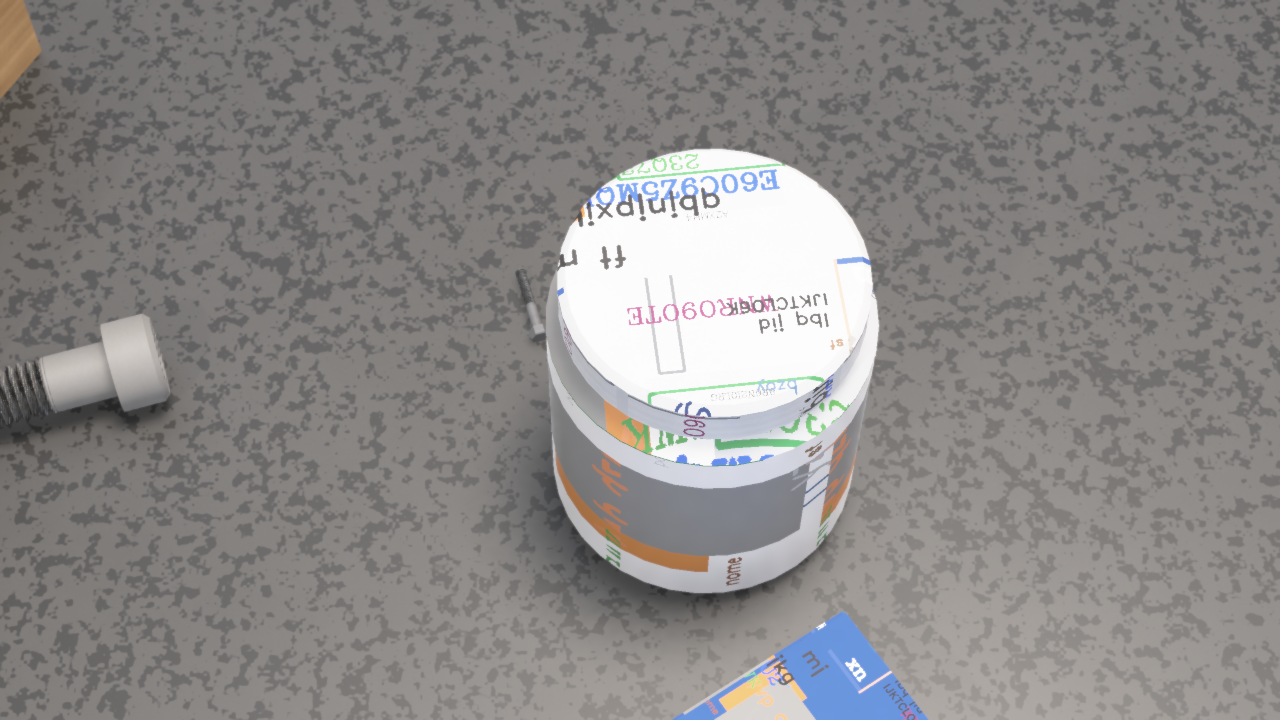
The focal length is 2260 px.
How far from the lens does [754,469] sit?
535 millimetres

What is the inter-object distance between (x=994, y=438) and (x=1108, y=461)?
32 mm

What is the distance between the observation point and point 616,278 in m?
0.533

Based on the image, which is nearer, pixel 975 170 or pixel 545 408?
pixel 545 408

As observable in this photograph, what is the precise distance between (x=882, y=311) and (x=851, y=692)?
13.1 centimetres

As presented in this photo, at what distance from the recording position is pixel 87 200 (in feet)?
2.171

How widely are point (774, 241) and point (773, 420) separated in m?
0.045

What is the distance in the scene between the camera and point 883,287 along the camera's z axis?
2.129 ft

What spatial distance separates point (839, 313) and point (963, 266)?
0.134 m

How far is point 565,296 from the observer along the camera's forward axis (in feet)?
1.741

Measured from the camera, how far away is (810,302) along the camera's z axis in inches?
20.86

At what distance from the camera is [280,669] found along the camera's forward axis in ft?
1.933

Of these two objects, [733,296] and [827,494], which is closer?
[733,296]

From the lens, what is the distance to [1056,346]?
2.098 feet

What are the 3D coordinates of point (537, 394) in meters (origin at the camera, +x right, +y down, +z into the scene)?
(-0.029, 0.010, 0.631)

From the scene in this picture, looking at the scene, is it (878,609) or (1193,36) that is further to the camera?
(1193,36)

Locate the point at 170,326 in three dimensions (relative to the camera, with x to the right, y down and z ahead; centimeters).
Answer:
(-13.3, -0.9, 64.1)
